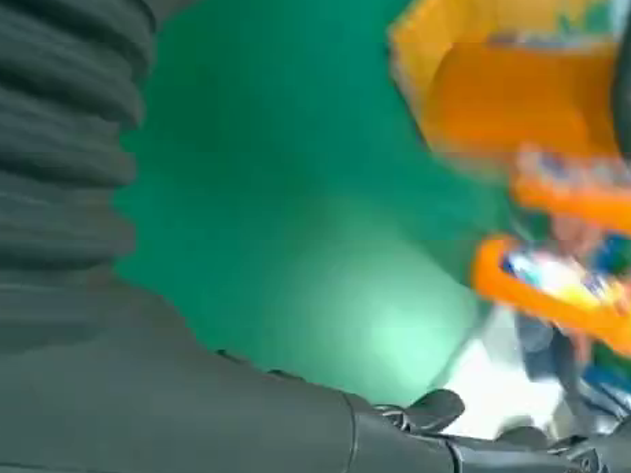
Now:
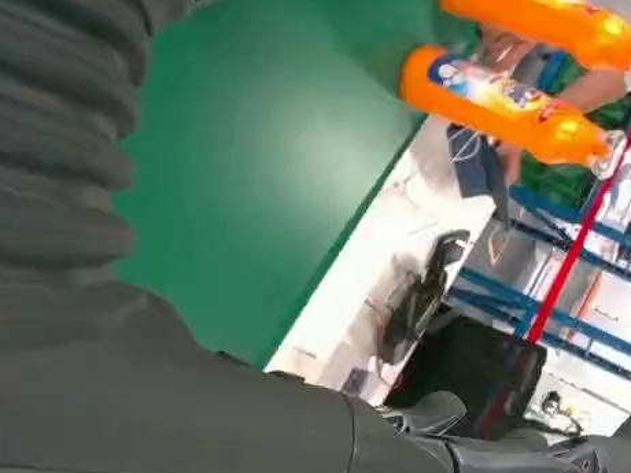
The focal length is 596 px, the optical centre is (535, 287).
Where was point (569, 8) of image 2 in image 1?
out of view
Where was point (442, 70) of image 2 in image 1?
[515, 263]
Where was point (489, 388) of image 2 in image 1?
out of view
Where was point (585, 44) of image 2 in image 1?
out of view
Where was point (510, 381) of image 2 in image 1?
out of view
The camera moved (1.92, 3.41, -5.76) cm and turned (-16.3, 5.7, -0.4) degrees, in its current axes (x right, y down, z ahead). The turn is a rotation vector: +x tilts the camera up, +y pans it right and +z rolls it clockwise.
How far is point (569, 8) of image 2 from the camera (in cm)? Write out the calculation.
In image 1: out of view, so can't triangulate
Depth ≈ 69.8 cm
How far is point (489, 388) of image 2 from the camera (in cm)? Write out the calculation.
In image 1: out of view, so can't triangulate
Depth ≈ 212.6 cm
